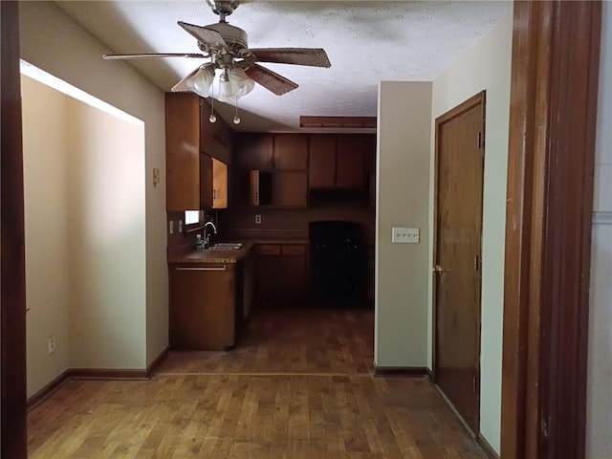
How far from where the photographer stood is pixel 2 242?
0.78 m

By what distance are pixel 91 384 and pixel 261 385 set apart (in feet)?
4.25

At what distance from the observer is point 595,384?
0.74 m

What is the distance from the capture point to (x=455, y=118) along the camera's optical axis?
120 inches

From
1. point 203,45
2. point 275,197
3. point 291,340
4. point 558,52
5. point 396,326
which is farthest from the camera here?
point 275,197

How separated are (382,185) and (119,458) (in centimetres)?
254

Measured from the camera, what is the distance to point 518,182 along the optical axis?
772 mm

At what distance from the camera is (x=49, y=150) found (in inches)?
127

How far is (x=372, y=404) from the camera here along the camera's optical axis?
315cm

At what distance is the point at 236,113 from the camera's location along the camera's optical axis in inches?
190

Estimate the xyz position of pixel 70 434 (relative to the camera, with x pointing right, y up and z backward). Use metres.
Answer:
(-1.41, -1.23, -2.69)

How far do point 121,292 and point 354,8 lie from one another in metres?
2.66

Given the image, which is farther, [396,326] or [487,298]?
[396,326]

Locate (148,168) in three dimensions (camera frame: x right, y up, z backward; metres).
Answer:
(-1.25, 0.48, -3.56)

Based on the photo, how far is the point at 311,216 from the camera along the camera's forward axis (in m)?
6.83

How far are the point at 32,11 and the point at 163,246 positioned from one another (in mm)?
2219

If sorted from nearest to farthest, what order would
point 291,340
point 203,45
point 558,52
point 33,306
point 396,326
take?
point 558,52, point 203,45, point 33,306, point 396,326, point 291,340

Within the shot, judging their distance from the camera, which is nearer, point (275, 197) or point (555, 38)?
point (555, 38)

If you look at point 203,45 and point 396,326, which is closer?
point 203,45

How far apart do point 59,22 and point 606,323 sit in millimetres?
2608

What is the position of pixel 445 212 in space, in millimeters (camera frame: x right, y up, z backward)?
(1019, 123, -3293)

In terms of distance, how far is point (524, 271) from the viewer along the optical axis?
2.47 ft

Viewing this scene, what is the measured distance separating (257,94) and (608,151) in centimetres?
361
